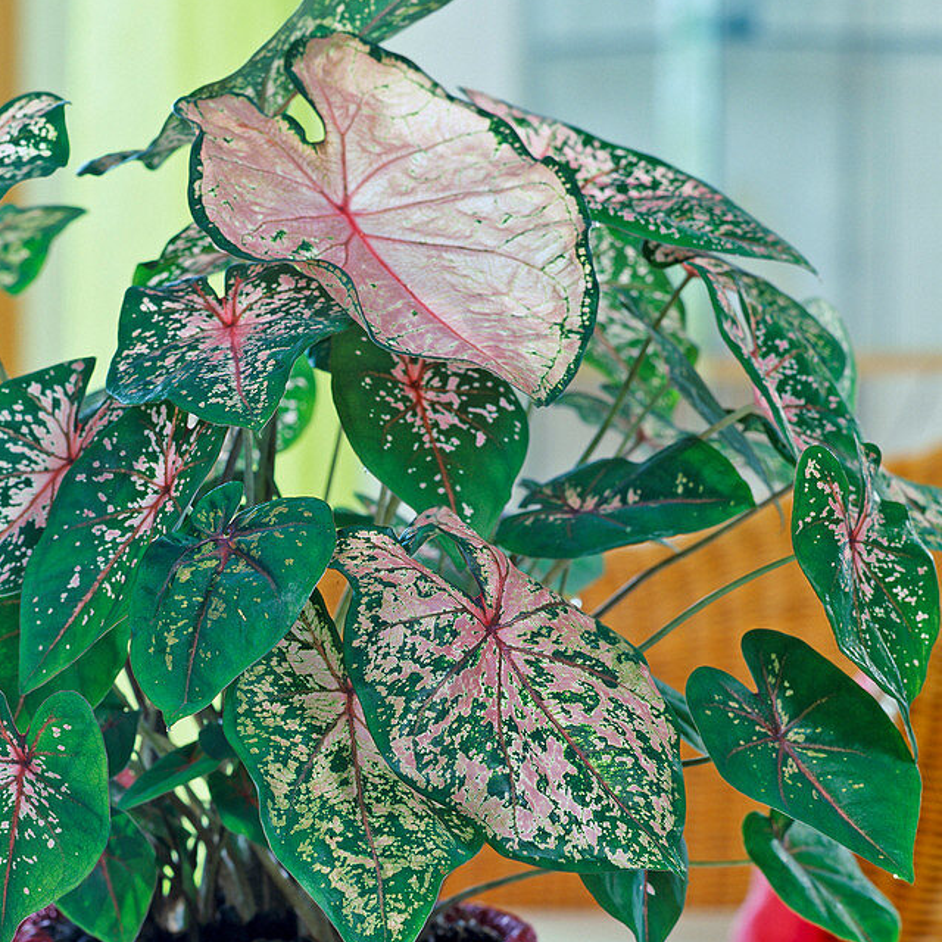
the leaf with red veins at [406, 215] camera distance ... 0.86 metres
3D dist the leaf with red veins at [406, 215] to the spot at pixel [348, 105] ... 0.04 metres
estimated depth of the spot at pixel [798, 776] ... 0.91 metres
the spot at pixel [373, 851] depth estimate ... 0.85 metres
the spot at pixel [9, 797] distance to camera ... 0.86 metres
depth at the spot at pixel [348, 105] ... 0.86 metres
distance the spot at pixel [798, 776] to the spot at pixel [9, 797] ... 0.25 metres
